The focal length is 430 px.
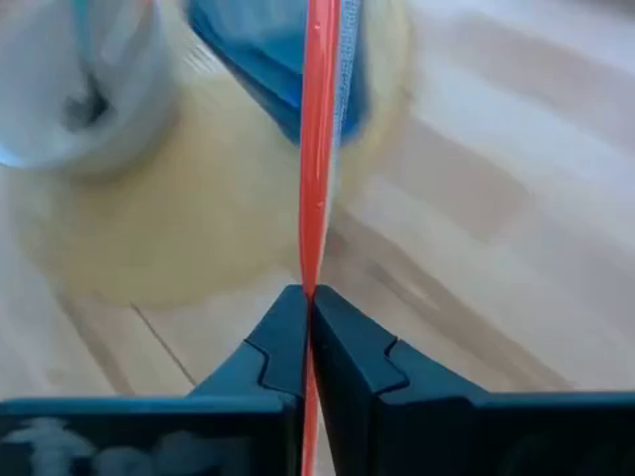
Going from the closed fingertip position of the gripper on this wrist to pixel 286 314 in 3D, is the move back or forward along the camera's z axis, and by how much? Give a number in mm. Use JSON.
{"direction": "back", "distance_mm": 23}

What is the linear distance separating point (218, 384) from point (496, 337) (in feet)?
0.665

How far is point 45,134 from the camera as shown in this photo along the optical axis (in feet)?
1.103

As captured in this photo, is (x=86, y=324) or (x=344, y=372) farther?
(x=86, y=324)

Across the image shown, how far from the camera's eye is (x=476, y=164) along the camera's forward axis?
10.39 inches

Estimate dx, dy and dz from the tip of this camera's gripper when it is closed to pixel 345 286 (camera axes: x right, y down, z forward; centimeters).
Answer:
(1.6, 1.0, 14.9)

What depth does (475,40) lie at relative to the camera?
29.2 centimetres

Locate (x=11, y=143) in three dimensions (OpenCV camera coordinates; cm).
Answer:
(-22.8, -7.0, 29.7)

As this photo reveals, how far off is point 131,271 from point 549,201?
0.881 feet

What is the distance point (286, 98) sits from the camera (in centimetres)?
22.9

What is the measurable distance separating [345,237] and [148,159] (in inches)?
6.81

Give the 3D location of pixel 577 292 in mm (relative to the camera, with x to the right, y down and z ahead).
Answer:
(131, 28, 228)

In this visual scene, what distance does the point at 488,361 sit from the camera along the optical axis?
0.745 feet

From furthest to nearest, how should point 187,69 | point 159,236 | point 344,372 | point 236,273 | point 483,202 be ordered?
point 187,69, point 159,236, point 236,273, point 483,202, point 344,372

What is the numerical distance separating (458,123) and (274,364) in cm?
24.7

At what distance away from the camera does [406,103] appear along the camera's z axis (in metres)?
0.289

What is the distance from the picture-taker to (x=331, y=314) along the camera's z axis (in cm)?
8.8

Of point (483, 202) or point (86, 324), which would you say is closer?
point (483, 202)

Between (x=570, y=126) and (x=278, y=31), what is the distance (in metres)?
0.178

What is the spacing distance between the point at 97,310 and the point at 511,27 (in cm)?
34.2

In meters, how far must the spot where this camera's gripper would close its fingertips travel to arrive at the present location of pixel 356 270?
0.152

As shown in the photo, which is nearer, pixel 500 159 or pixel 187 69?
pixel 500 159

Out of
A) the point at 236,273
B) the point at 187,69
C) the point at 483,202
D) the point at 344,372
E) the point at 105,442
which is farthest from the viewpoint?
the point at 187,69

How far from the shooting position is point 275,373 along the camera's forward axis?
0.063 meters

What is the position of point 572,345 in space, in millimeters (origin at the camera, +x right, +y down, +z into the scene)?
(124, 53, 221)

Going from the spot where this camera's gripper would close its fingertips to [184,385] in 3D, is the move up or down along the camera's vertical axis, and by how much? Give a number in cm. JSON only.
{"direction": "down", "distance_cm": 7.4}

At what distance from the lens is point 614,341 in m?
0.217
